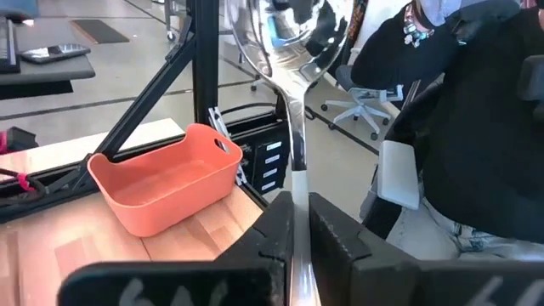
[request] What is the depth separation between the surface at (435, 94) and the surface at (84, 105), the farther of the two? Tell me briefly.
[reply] Just about 143.2 centimeters.
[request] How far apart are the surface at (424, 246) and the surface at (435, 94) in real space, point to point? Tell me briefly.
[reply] roughly 43.5 centimeters
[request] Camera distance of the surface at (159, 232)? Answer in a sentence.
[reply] That's 39.9 centimeters.
